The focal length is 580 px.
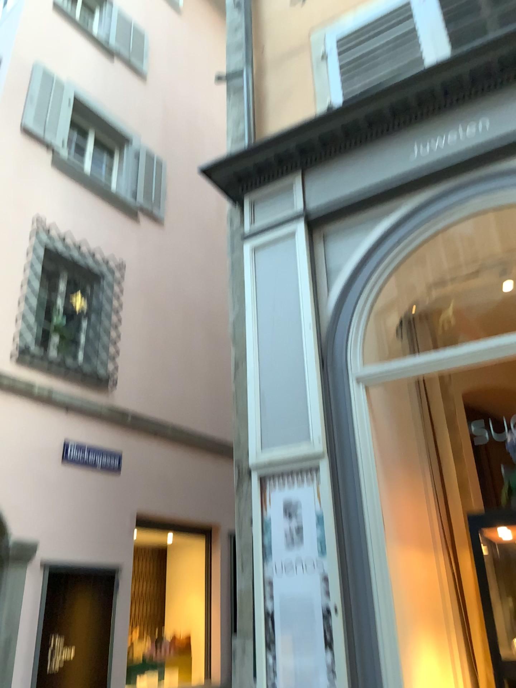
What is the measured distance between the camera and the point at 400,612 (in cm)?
303

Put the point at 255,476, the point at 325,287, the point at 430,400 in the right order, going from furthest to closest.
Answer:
the point at 430,400, the point at 325,287, the point at 255,476

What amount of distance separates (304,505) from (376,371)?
90 centimetres

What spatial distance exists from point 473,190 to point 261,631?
113 inches

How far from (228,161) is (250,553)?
2805 mm

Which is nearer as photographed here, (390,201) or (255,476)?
(255,476)

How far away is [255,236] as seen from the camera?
4266mm

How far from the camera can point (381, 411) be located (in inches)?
144

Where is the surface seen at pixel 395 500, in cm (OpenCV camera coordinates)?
(82, 97, 343)

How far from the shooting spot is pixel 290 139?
4188mm

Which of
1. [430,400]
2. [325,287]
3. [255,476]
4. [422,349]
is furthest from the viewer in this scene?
[422,349]

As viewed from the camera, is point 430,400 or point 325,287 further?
point 430,400

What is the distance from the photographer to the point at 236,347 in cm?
411

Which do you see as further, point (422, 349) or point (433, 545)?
point (422, 349)

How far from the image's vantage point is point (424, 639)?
3.47m

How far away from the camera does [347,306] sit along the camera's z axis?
147 inches

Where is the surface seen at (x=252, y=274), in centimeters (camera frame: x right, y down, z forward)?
(-3, -45, 414)

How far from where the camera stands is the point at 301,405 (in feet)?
11.6

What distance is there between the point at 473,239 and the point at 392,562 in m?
2.04

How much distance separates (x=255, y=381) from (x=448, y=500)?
5.17 ft

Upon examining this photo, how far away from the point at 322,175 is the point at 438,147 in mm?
816

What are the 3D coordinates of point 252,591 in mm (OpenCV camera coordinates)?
(-24, 1445, 3281)

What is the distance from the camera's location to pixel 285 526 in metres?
3.33
